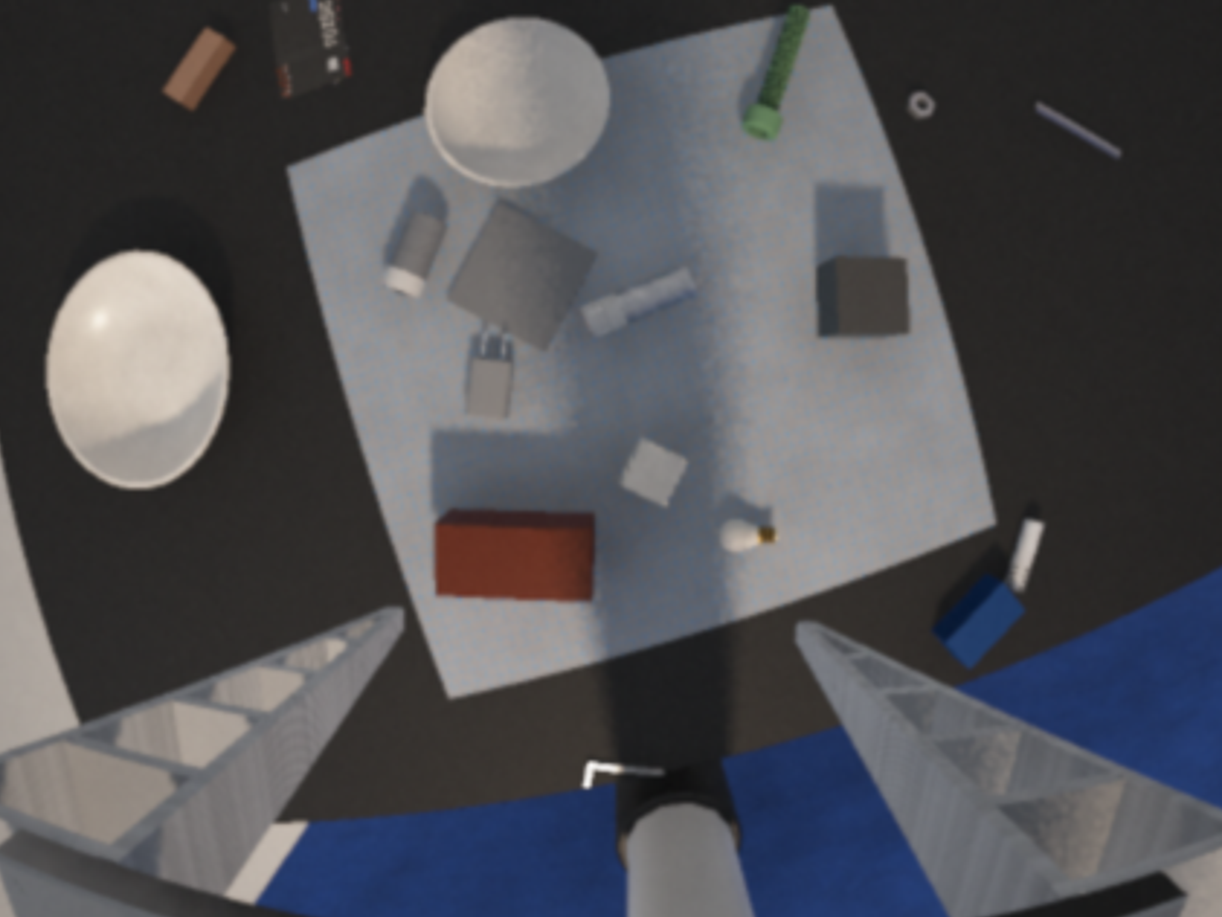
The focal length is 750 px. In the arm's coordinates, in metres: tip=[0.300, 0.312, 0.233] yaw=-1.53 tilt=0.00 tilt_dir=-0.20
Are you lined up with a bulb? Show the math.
Bulb: pixel (744, 535)
Where the gripper would land: (605, 466)
Gap right in the image ≈ 0.087 m
Gap up in the image ≈ -0.040 m
Image right, in the arm's axes = (cos(yaw), sin(yaw)) = (cos(-1.53), sin(-1.53)) = (0.041, -0.999)
Image up, in the arm's axes = (-sin(yaw), cos(yaw)) = (0.999, 0.041)
Move = gap right × image right + gap up × image up = 0.087 × (0.041, -0.999) + (-0.040) × (0.999, 0.041) = (-0.036, -0.089) m
New position = tip + move = (0.300, 0.312) + (-0.036, -0.089) = (0.264, 0.223) m
Length of the move = √((-0.036)² + (-0.089)²) = 0.096 m
Lined up (within 0.02 m)? 0.096 ≥ 0.02, so no
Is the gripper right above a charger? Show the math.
Charger: pixel (489, 384)
Where the gripper would land: (605, 466)
Gap right in the image ≈ -0.072 m
Gap up in the image ≈ 0.050 m
Image right, in the arm's axes = (cos(yaw), sin(yaw)) = (cos(-1.53), sin(-1.53)) = (0.041, -0.999)
Image up, in the arm's axes = (-sin(yaw), cos(yaw)) = (0.999, 0.041)
Move = gap right × image right + gap up × image up = -0.072 × (0.041, -0.999) + 0.050 × (0.999, 0.041) = (0.047, 0.074) m
New position = tip + move = (0.300, 0.312) + (0.047, 0.074) = (0.347, 0.386) m
Length of the move = √(0.047² + 0.074²) = 0.088 m
Lined up (within 0.02 m)? 0.088 ≥ 0.02, so no
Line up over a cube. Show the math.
Cube: pixel (654, 471)
Where the gripper would land: (605, 466)
Gap right in the image ≈ 0.029 m
Gap up in the image ≈ 0.001 m
Image right, in the arm's axes = (cos(yaw), sin(yaw)) = (cos(-1.53), sin(-1.53)) = (0.041, -0.999)
Image up, in the arm's axes = (-sin(yaw), cos(yaw)) = (0.999, 0.041)
Move = gap right × image right + gap up × image up = 0.029 × (0.041, -0.999) + 0.001 × (0.999, 0.041) = (0.002, -0.029) m
New position = tip + move = (0.300, 0.312) + (0.002, -0.029) = (0.302, 0.283) m
Length of the move = √(0.002² + (-0.029)²) = 0.029 m
Lined up before moving (within 0.02 m)? 0.029 ≥ 0.02, so no
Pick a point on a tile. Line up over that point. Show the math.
Tile: pixel (521, 277)
Where the gripper would land: (605, 466)
Gap right in the image ≈ -0.056 m
Gap up in the image ≈ 0.117 m
Image right, in the arm's axes = (cos(yaw), sin(yaw)) = (cos(-1.53), sin(-1.53)) = (0.041, -0.999)
Image up, in the arm's axes = (-sin(yaw), cos(yaw)) = (0.999, 0.041)
Move = gap right × image right + gap up × image up = -0.056 × (0.041, -0.999) + 0.117 × (0.999, 0.041) = (0.115, 0.061) m
New position = tip + move = (0.300, 0.312) + (0.115, 0.061) = (0.415, 0.373) m
Length of the move = √(0.115² + 0.061²) = 0.130 m
Lined up before moving (within 0.02 m)? 0.130 ≥ 0.02, so no
